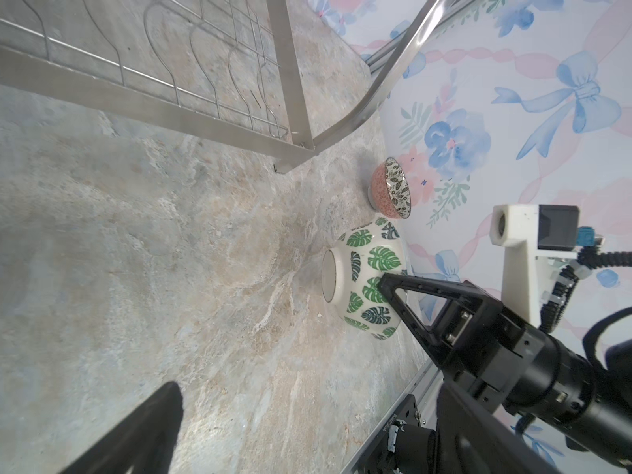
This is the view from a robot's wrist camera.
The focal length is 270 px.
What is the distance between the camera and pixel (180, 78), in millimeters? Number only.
274
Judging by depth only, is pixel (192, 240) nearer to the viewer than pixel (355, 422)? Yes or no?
Yes.
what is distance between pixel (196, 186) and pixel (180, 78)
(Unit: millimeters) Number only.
108
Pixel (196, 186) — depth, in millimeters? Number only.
263
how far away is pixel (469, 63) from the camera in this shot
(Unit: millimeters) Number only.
626
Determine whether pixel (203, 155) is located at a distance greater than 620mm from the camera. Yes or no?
No.
